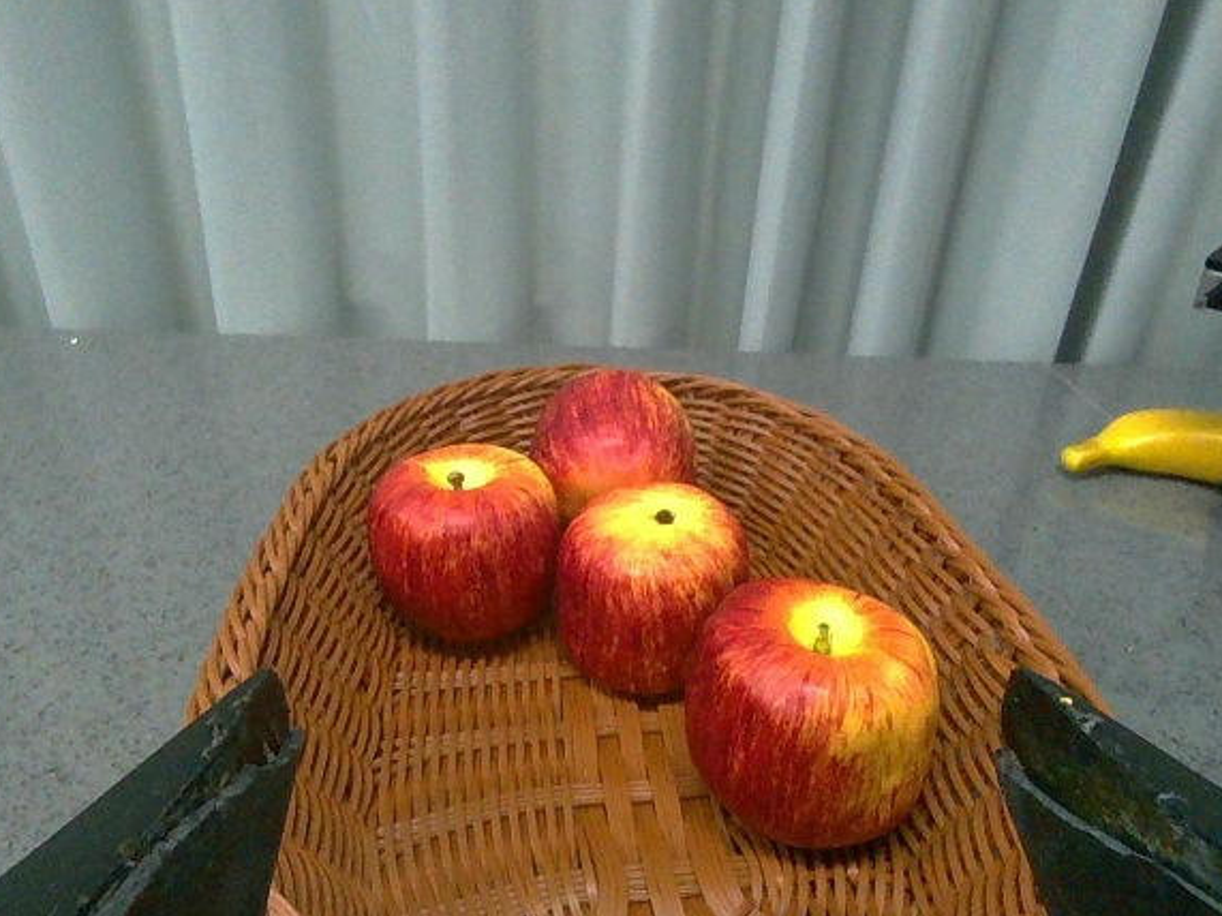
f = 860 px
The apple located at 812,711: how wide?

6.7 cm.

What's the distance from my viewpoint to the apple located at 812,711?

21.3 cm.

